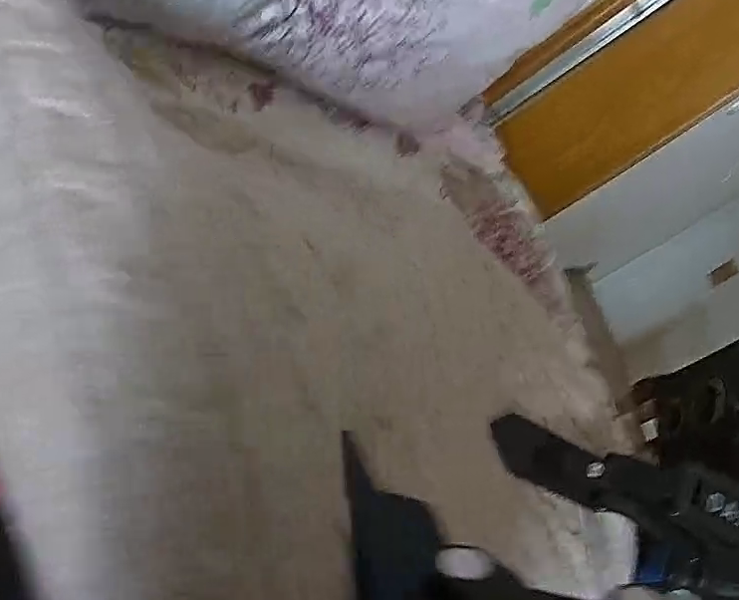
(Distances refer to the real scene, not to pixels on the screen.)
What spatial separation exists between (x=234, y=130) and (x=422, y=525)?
189mm

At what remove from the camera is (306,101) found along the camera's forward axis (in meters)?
0.31

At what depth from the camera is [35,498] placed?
7.8 centimetres

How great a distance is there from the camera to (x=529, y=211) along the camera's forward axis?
1.803 feet

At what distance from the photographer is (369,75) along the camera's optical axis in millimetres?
287

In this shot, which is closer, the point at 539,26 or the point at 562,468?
the point at 562,468

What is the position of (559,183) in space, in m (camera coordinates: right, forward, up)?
(0.538, 1.626, 0.311)

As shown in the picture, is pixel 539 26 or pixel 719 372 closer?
pixel 719 372

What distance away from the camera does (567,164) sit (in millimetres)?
1602

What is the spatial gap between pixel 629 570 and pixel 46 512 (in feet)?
0.85

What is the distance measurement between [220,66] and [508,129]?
1524mm

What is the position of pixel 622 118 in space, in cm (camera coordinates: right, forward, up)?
(70.5, 150.0, 46.9)

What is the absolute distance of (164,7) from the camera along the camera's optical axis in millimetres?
196

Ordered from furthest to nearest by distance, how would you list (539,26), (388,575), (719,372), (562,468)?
(539,26), (719,372), (562,468), (388,575)

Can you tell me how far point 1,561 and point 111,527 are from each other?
20 millimetres

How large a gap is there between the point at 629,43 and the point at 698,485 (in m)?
1.58

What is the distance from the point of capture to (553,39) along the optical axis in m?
0.66

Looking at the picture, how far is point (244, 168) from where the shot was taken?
0.23 meters

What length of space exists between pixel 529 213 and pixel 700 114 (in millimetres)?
1190

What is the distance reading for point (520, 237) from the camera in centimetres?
49.8

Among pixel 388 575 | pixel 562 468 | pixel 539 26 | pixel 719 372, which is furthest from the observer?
pixel 539 26

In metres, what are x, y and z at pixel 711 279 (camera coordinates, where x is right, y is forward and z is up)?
(2.391, 3.741, 0.134)
